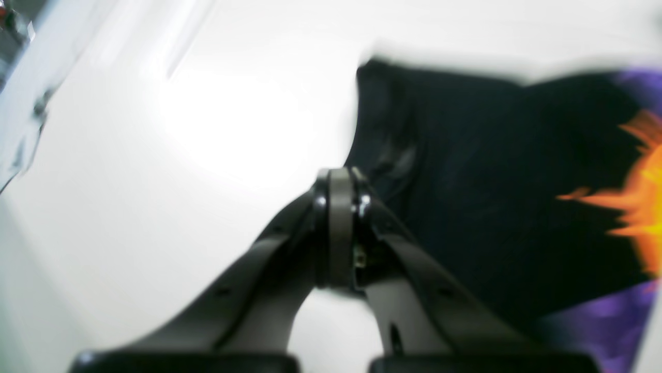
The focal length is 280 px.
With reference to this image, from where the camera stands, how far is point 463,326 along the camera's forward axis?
0.175 feet

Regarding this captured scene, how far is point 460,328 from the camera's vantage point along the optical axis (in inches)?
2.09

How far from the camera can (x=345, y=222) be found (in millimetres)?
96

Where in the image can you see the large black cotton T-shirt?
[481,181]

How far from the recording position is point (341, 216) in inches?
3.77

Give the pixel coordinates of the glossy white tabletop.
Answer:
[181,155]
